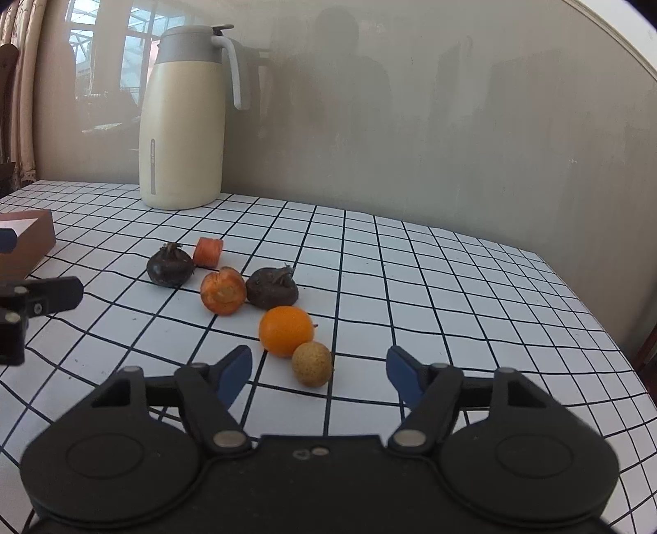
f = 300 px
Query: In terms of distance from the camera, by what margin does the point at (580,293) exceed the point at (299,377)? A rough figure will do. Use a full sentence.
Result: Along the optical axis, the point at (580,293) is offset behind the point at (299,377) by 14 inches.
Query: How far into the scene is the point at (387,414), counting from the camera? A rough figure will do. Use a full sentence.
Result: The point at (387,414) is at a depth of 7 inches.
Query: Find the distance between the point at (476,72) and the camera. A rough figure will do. Use a full sentence.
Result: The estimated depth of the point at (476,72) from the camera is 15 inches.
Query: The point at (161,103) or the point at (562,351): which one is nearer the camera? Use a full sentence.
Result: Depth-wise, of the point at (161,103) and the point at (562,351), the nearer is the point at (562,351).
Query: What's the depth of the point at (251,314) in this frame? A rough figure will do. Use a full sentence.
Result: The point at (251,314) has a depth from the camera of 9 inches.
